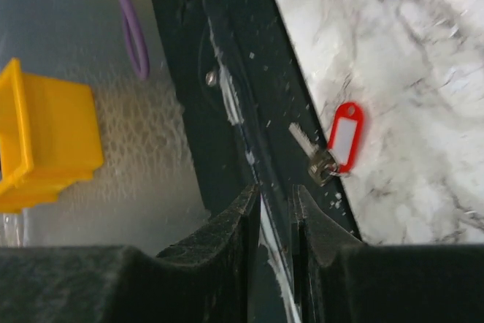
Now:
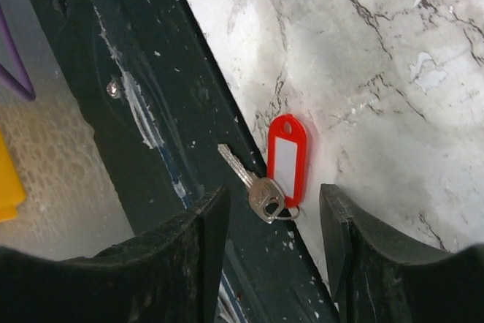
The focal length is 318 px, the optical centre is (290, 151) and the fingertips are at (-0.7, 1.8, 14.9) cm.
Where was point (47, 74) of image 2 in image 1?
[154, 64]
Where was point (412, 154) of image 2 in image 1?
[439, 135]
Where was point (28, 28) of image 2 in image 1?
[147, 30]
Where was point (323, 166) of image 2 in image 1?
[372, 141]
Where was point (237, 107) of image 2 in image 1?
[310, 97]
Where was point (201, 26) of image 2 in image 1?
[292, 38]
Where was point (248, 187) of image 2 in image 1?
[309, 156]
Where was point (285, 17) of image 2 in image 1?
[358, 37]
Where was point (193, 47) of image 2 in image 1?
[282, 53]
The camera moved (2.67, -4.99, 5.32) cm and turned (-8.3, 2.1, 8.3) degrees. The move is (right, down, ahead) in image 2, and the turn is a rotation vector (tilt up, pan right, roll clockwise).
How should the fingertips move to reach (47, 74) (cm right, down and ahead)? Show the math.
In image 1: (154, 64)
Lens distortion: small
With the camera's turn undone = (154, 64) rotated by (8.3, -2.1, -8.3) degrees = (118, 34)
Shift in x = 118 - 47 = 71 px
Pixels from centre = 118 - 290 = -172 px
Depth = (focal length × move right - pixels from centre × move ahead) / shift = (318 × 2.67 - (-172) × 5.32) / 71 = (849.06 - (-915.04)) / 71 = 1764.1 / 71 = 24.8 cm
Right of the camera ≈ -19.2 cm
Down from the camera ≈ -6.1 cm
From the fingertips = (right, down, depth) - fingertips = (-19.2, -6.1, 24.8) - (-0.7, 1.8, 14.9) = (-18.5, -7.9, 9.9) cm
Is that point where the fingertips would close? no
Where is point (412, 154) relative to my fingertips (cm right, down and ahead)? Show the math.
In image 1: (439, 135)
Lens distortion: small
With the camera's turn undone = (439, 135) rotated by (8.3, -2.1, -8.3) degrees = (421, 68)
Shift in y = 68 - 154 = -86 px
Pixels from centre = 68 - 151 = -83 px
Depth = (focal length × move down - pixels from centre × move ahead) / shift = (318 × (-4.99) - (-83) × 5.32) / (-86) = (-1586.82 - (-441.56)) / (-86) = -1145.26 / (-86) = 13.3 cm
Right of the camera = (x - centre x) × depth / focal length = (412 - 290) × 13.3 / 318 = 5.1 cm
Down from the camera = (y - centre y) × depth / focal length = (154 - 151) × 13.3 / 318 = 0.1 cm
From the fingertips = (right, down, depth) - fingertips = (5.1, 0.1, 13.3) - (-0.7, 1.8, 14.9) = (5.8, -1.7, -1.6) cm
Is that point where the fingertips would close? no
